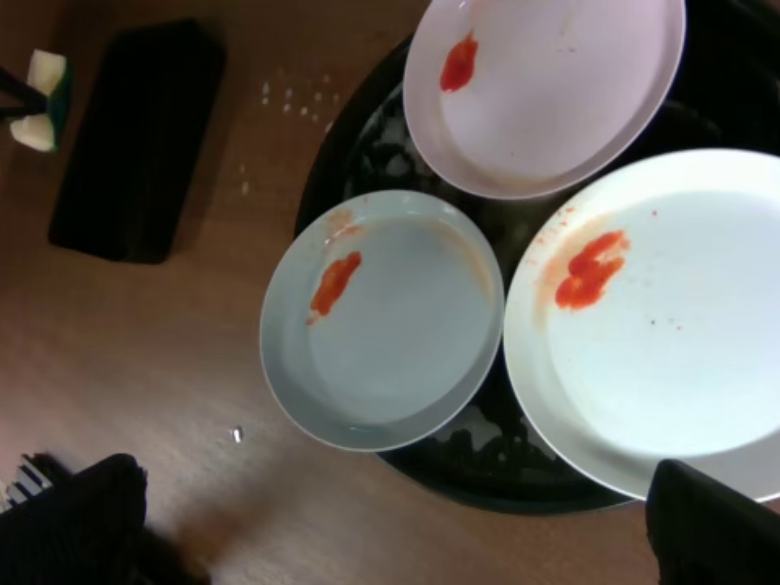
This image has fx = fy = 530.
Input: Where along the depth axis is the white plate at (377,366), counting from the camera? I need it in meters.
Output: Roughly 0.381 meters.
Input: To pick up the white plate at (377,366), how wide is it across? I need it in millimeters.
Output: Roughly 189 millimeters.
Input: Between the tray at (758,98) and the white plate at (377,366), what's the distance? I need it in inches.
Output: Roughly 11.2 inches.
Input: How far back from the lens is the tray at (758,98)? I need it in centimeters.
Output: Roughly 29.6 centimeters.
